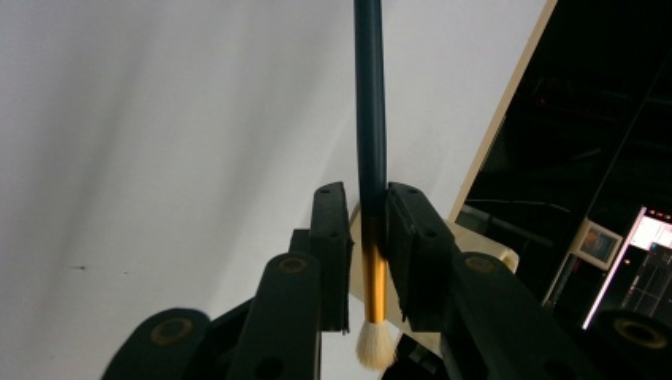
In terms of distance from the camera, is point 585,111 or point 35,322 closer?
point 35,322

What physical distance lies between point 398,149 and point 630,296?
1.511 metres

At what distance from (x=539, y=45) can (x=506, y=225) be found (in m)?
0.760

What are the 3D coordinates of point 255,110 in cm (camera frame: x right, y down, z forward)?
(-4.0, -4.0, 17.3)

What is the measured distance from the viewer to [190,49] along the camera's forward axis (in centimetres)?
14.0

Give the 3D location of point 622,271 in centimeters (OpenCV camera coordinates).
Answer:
(108.6, 31.2, 129.3)

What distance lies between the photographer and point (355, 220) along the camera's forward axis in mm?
273

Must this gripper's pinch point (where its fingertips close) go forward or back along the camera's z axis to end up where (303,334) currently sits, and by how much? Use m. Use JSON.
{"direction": "back", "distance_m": 0.061}

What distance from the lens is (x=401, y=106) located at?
0.880 ft

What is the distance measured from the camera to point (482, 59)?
0.344 metres

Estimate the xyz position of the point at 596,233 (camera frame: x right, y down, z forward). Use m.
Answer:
(0.843, 0.143, 1.101)

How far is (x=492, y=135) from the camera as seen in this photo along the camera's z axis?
506mm

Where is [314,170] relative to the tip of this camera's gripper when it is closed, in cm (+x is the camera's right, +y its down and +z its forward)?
(-2.2, -1.9, 10.9)

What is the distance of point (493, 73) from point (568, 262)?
1158mm

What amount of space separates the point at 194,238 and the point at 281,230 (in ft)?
0.192

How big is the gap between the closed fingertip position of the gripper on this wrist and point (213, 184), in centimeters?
9.0

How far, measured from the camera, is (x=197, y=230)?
17.3 centimetres

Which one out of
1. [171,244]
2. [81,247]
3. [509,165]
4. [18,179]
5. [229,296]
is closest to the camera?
[18,179]

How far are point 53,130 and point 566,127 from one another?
211.5 cm

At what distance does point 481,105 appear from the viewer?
1.259 ft

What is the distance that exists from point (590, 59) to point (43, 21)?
160.3 cm

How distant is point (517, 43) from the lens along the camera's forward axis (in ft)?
1.310

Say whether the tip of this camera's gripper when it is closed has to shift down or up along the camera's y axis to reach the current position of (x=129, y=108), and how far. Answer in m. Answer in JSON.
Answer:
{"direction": "up", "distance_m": 0.038}

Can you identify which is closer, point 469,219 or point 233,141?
point 233,141

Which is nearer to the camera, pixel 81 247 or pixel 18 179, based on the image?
pixel 18 179

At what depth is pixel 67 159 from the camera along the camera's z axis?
0.123 meters

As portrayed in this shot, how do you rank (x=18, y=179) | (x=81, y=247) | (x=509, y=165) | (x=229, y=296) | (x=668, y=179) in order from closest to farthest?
(x=18, y=179) → (x=81, y=247) → (x=229, y=296) → (x=668, y=179) → (x=509, y=165)
